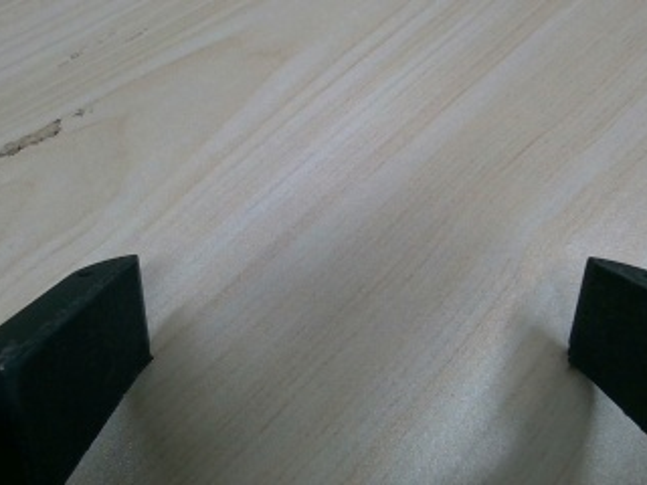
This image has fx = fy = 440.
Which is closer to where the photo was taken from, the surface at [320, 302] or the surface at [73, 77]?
surface at [320, 302]
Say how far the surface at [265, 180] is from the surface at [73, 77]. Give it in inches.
3
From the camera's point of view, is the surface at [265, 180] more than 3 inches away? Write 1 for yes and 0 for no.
1
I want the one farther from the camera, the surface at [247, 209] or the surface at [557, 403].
surface at [247, 209]
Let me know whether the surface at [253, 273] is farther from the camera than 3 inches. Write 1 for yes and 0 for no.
1
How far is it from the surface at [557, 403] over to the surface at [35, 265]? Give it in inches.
5
